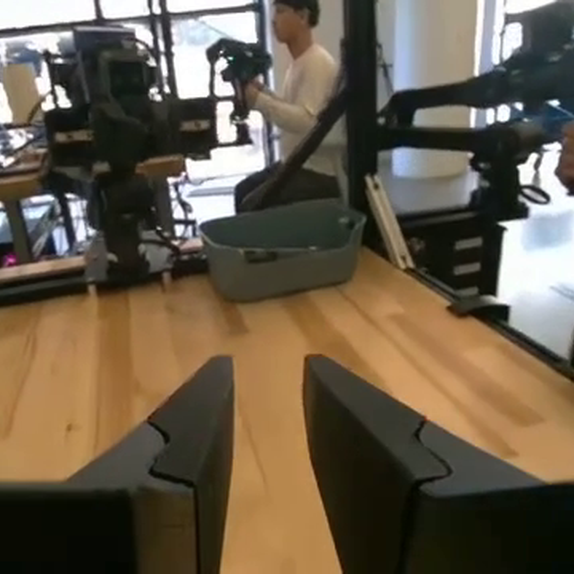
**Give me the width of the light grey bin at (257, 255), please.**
~7.6 inches.

